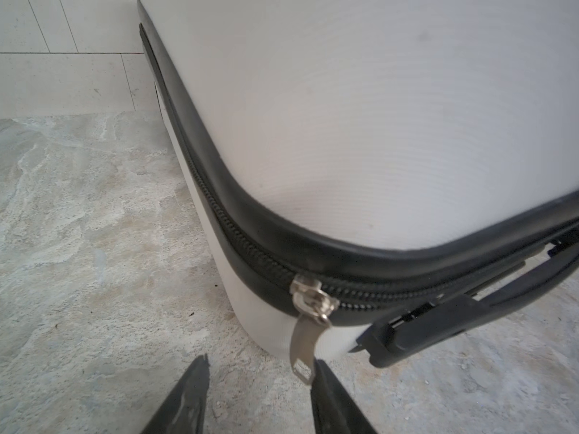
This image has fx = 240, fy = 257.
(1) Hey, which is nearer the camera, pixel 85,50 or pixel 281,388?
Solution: Pixel 281,388.
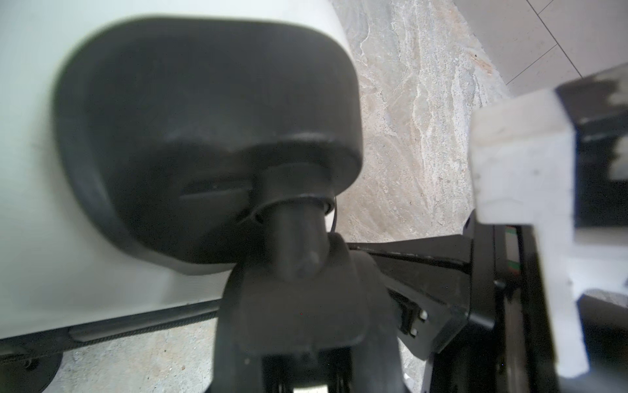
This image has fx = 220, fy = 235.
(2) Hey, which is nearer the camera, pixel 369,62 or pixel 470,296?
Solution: Pixel 470,296.
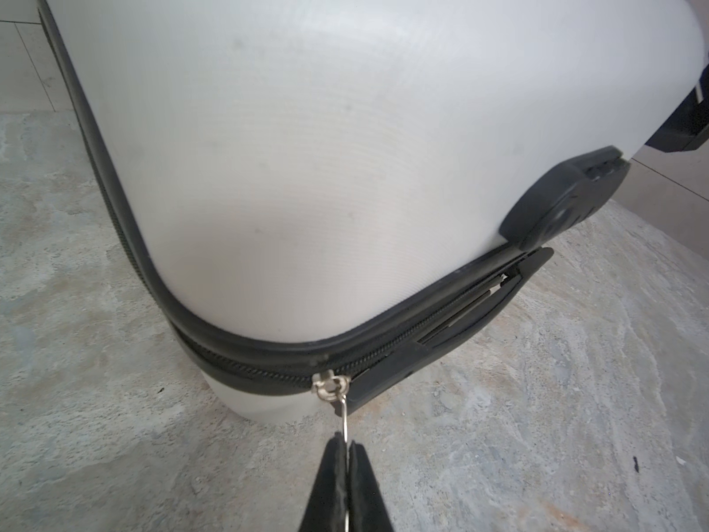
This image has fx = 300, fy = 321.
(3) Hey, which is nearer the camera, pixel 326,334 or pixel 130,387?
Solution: Pixel 326,334.
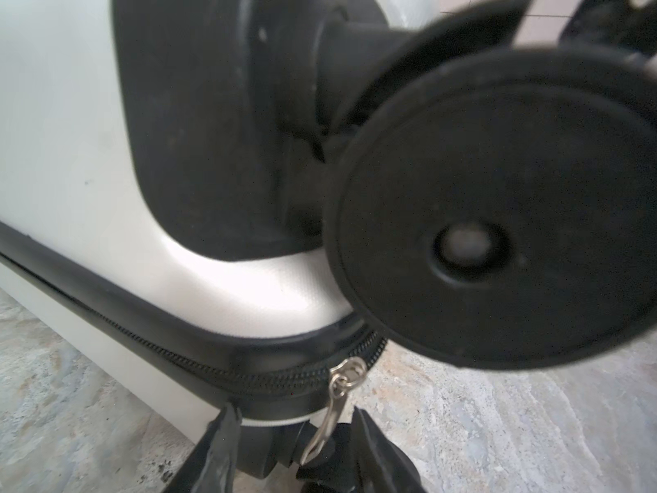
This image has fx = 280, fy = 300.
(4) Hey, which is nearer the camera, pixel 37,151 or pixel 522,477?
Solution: Pixel 37,151.
